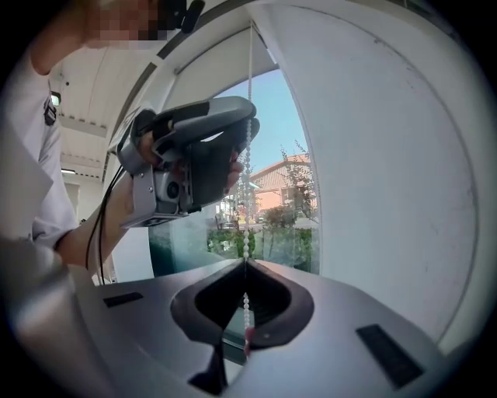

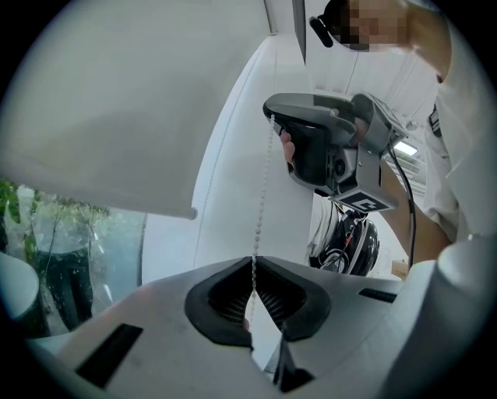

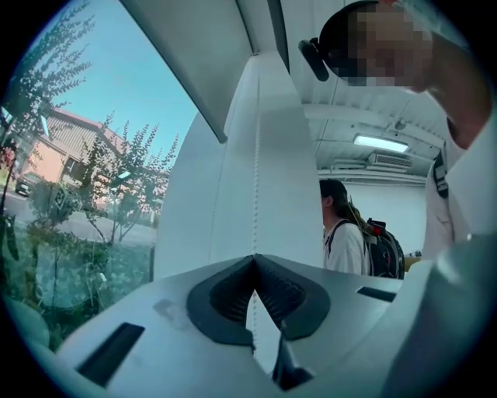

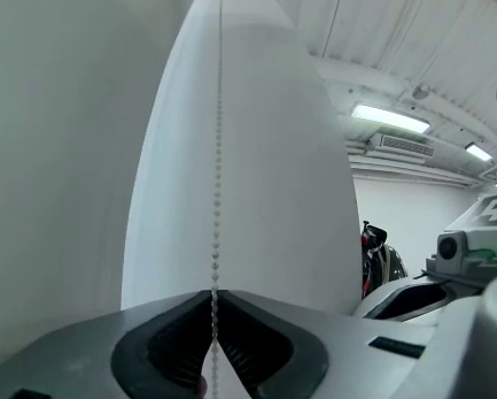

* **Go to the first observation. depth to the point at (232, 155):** 12.9 centimeters
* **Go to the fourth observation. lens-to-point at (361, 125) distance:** 211.1 centimeters
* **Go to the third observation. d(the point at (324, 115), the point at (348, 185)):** 180.6 centimeters
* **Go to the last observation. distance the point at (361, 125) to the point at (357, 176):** 87.6 centimeters
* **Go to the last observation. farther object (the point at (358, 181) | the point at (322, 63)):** the point at (358, 181)
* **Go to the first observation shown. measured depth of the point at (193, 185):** 13.5 centimeters
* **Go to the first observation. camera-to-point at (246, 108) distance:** 9.1 centimeters
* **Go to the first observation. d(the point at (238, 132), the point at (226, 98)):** 3.8 centimeters
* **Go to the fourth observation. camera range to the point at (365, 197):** 265.3 centimeters
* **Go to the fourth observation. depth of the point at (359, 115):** 161.4 centimeters
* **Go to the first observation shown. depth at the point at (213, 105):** 8.5 centimeters
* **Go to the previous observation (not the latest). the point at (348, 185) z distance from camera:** 217.1 centimeters
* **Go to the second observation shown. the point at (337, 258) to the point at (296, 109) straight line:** 59.1 centimeters
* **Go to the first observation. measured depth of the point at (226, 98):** 8.6 centimeters
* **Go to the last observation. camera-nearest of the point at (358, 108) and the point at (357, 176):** the point at (358, 108)
